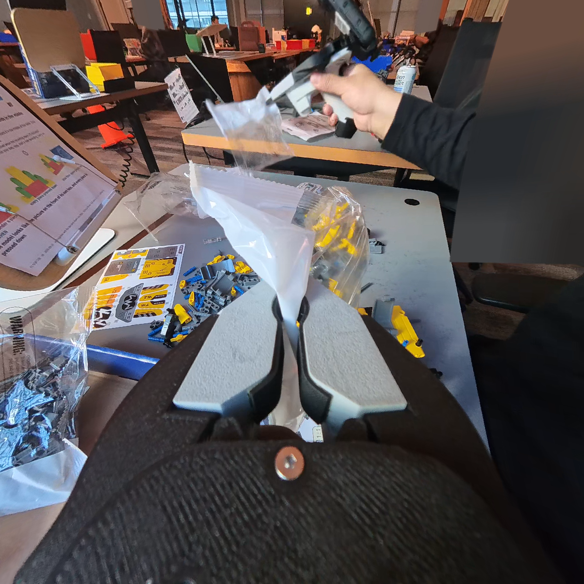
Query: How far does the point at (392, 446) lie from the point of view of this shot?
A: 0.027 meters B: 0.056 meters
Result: B
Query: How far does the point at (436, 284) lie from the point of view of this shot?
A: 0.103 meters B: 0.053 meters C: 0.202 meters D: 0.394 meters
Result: D
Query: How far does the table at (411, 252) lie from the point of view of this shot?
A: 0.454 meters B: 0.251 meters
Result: A
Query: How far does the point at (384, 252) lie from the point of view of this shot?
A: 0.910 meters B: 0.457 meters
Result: B
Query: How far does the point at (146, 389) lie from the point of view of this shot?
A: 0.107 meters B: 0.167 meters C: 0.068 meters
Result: C
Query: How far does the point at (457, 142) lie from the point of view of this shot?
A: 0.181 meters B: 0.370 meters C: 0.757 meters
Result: B
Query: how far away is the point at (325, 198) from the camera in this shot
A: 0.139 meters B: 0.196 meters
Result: A
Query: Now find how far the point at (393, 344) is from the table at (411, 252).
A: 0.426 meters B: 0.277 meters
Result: A
